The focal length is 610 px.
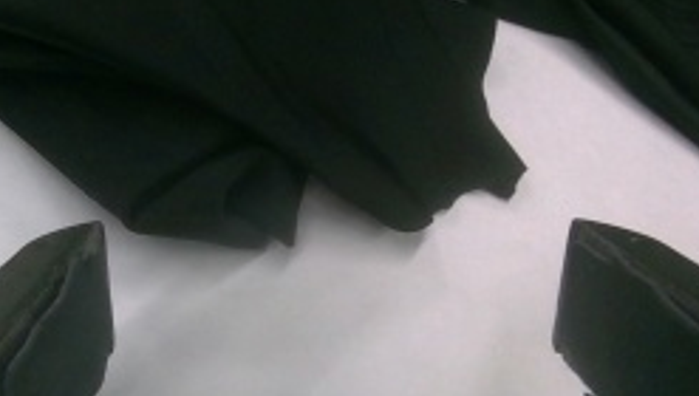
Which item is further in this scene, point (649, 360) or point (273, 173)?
point (273, 173)

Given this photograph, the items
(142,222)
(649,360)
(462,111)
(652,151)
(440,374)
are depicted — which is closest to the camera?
(649,360)

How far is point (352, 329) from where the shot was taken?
0.453 feet

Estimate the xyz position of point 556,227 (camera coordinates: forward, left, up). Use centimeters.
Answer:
(17.8, -5.7, -0.8)

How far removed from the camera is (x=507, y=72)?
0.678ft

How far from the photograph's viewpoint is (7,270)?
74mm

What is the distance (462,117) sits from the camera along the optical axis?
167 mm

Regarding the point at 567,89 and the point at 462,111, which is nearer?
the point at 462,111

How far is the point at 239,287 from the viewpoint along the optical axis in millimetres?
132

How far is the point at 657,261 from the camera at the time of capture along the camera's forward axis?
8.5 centimetres

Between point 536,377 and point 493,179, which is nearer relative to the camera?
point 536,377

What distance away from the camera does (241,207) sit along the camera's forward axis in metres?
0.117

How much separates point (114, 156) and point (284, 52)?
42 millimetres

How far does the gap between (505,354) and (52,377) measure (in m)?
0.110

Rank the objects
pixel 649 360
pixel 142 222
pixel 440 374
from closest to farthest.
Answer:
pixel 649 360, pixel 142 222, pixel 440 374

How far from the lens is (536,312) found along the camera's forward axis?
160mm

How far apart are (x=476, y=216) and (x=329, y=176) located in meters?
0.056

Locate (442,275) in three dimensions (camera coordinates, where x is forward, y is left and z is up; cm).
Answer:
(15.5, -2.3, -1.9)

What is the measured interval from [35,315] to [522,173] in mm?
144

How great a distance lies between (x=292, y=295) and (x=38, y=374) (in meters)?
0.075

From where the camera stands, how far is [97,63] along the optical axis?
0.122m

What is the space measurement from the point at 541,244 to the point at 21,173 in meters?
0.133

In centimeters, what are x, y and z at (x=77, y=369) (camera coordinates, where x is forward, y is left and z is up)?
(7.7, 3.6, -2.3)
